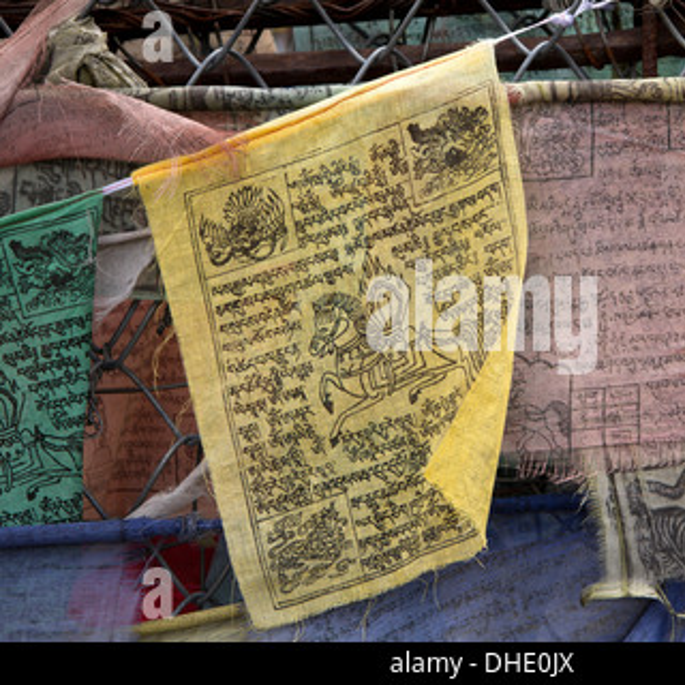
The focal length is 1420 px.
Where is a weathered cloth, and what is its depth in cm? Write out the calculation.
Position in the image: (302, 330)
Edges: (320, 609), (375, 82)
Span in the image = √((375 - 320)² + (609 - 82)²) = 530 px
Real span ≈ 31.0 cm
Depth = focal length · real span / span in the image = 1420 · 31.0 / 530 = 83.1 cm
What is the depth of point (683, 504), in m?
0.854
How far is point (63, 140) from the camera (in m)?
0.851
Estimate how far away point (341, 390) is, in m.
0.832
